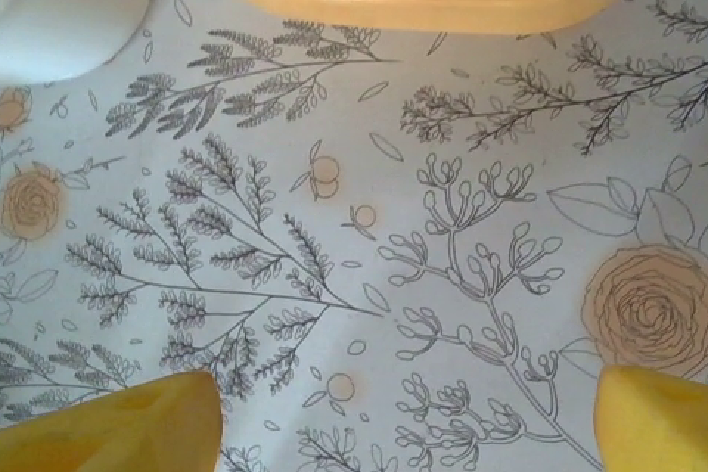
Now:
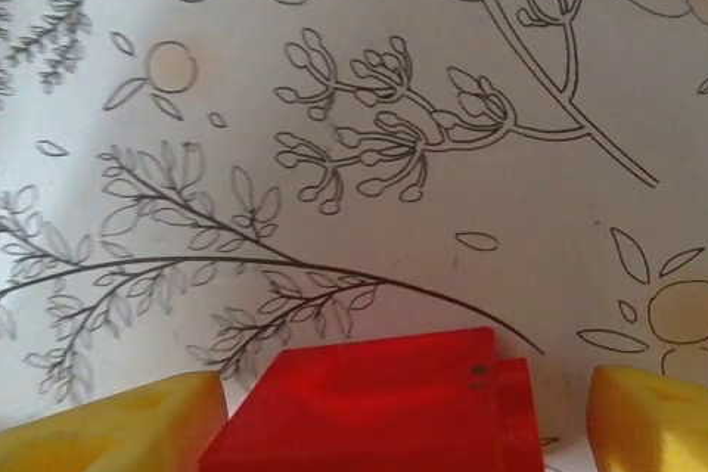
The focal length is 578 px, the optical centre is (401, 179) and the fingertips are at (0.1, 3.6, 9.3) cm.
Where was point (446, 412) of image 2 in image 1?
out of view
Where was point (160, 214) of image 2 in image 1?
[329, 467]
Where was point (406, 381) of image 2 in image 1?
out of view
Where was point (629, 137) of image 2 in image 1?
[587, 443]
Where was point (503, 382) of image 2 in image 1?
out of view
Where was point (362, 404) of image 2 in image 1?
out of view
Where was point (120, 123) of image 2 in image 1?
[311, 414]
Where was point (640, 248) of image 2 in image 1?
out of view
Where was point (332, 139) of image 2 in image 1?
[426, 432]
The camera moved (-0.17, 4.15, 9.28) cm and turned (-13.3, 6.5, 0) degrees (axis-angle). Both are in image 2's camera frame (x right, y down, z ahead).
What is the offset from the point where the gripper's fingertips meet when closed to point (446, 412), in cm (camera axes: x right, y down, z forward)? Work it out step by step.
Match in image 1: out of view, so can't triangulate
Depth by eye ≈ 7.4 cm
Right of the camera = (x − centre x) × depth ÷ focal length = (446 − 401) × 7.4 ÷ 578 = 0.6 cm
Down from the camera = (y − centre y) × depth ÷ focal length = (412 − 179) × 7.4 ÷ 578 = 3.0 cm
From the fingertips = (right, down, depth) − fingertips = (0.6, 3.0, 7.4) − (0.1, 3.6, 9.3) = (0.5, -0.6, -1.9) cm
Is that point where the fingertips would close? maybe
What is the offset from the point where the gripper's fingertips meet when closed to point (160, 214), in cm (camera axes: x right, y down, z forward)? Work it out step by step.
Match in image 1: (329, 467)
Lens distortion: small
With the camera's turn undone = (329, 467) rotated by (13.3, -6.5, 0) degrees = (270, 318)
Disparity in x = 270 − 160 = 110 px
Pixels from centre = 270 − 401 = -131 px
Depth = (focal length × move right − pixels from centre × move ahead) ÷ disparity = (578 × (-0.17) − (-131) × 9.28) ÷ 110 = (-98.26 − (-1215.68)) ÷ 110 = 1117.42 ÷ 110 = 10.2 cm
Right of the camera = (x − centre x) × depth ÷ focal length = (160 − 401) × 10.2 ÷ 578 = -4.3 cm
Down from the camera = (y − centre y) × depth ÷ focal length = (214 − 179) × 10.2 ÷ 578 = 0.6 cm
From the fingertips = (right, down, depth) − fingertips = (-4.3, 0.6, 10.2) − (0.1, 3.6, 9.3) = (-4.4, -3.0, 0.9) cm
Is that point where the fingertips would close? no
